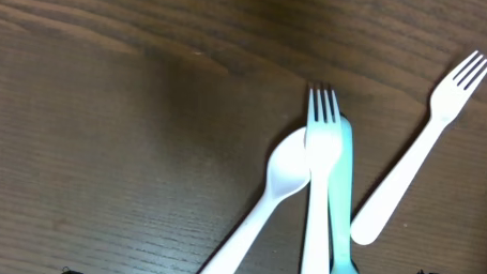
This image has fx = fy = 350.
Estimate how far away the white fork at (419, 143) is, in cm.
26.4
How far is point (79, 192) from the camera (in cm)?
23.2
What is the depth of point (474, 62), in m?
0.258
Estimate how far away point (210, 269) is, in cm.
23.8
